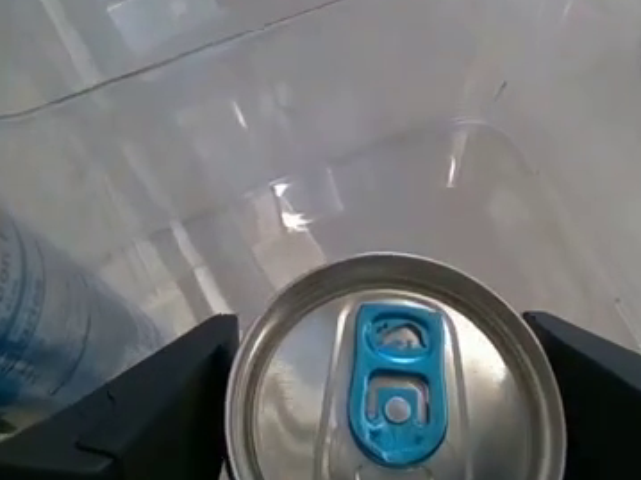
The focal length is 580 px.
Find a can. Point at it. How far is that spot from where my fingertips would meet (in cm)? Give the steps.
Where the fingertips would meet: pixel (387, 337), depth ≈ 10.9 cm
Can: pixel (399, 439), depth ≈ 8.2 cm
Forward = object depth - fingertip depth = 8.2 - 10.9 = -2.7 cm
Right of the fingertips ≈ -0.1 cm
Down from the fingertips ≈ 1.0 cm
Straight-line distance = sqrt(forward^2 + right^2 + down^2) = sqrt((-2.7)^2 + (-0.1)^2 + 1.0^2) = 2.9 cm
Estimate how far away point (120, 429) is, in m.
0.06
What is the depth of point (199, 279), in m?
0.24
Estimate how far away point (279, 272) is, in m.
0.24
